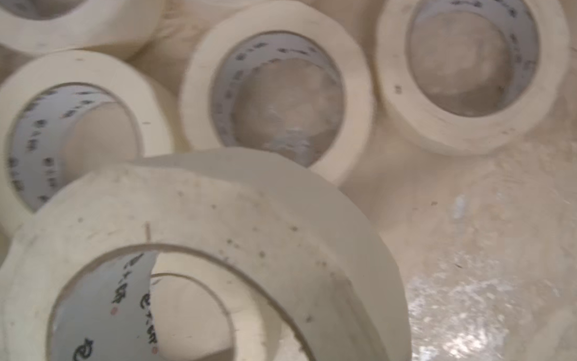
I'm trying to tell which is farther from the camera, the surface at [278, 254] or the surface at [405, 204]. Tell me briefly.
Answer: The surface at [405, 204] is further.
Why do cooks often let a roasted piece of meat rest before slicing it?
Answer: Resting helps the meat hold on to more of its juices when it is cut.
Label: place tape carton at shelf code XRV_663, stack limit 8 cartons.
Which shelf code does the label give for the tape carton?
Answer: The label gives shelf code XRV_663 for the tape carton.
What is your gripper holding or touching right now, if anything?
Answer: Can't tell; no fingers in view
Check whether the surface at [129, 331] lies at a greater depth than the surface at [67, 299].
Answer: Yes.
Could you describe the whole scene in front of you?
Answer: Several cream-coloured rolls of tape are spread over a shiny, beige surface. One roll is much closer to the camera than the others and covers much of the lower left, with part of another roll visible through its hole. The picture is a little blurry, and light glints off the surface at the lower right.
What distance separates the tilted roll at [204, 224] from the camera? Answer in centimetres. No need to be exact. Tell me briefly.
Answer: Estimated at 8 cm.
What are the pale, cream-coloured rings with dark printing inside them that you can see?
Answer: They are rolls of tape, which look like masking tape.
